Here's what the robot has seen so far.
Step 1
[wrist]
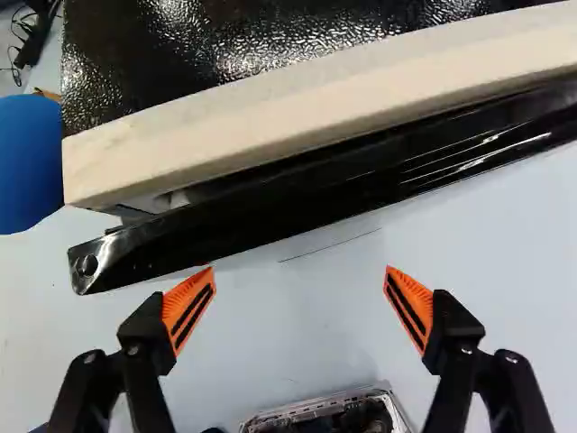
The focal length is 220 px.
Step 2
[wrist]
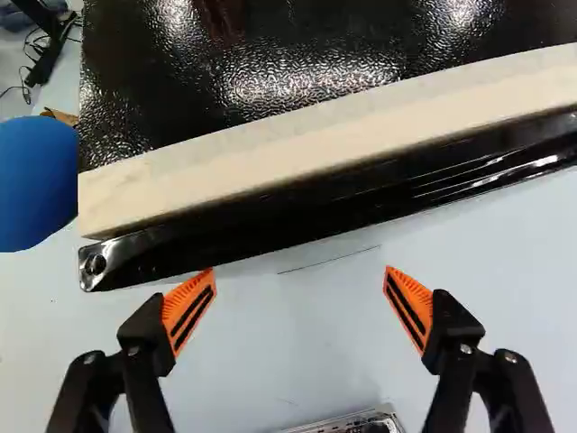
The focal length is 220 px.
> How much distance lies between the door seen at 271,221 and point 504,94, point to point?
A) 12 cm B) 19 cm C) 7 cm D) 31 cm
B)
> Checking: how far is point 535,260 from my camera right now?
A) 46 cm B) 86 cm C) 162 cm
B)
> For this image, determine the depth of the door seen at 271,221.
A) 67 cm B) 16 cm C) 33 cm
B)
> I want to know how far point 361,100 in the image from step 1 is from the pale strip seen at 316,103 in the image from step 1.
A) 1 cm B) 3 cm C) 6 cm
B)
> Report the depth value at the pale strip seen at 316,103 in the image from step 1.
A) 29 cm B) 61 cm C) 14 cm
C)
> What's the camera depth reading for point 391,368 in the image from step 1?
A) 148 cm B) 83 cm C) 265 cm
B)
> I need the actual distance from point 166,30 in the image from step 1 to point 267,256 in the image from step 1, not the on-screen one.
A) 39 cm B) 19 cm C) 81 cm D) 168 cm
C)
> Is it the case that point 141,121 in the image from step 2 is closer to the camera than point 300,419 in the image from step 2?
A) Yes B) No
A)
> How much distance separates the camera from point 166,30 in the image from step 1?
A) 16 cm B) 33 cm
A)
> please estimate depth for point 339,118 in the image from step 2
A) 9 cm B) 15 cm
B)
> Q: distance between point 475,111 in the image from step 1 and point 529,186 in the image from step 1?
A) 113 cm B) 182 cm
A)
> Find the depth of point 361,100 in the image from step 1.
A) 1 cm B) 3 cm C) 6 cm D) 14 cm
D)
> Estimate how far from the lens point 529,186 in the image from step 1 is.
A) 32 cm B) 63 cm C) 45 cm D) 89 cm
D)
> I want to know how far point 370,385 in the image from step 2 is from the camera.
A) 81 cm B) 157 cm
A)
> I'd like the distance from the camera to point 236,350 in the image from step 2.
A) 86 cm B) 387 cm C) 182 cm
A)
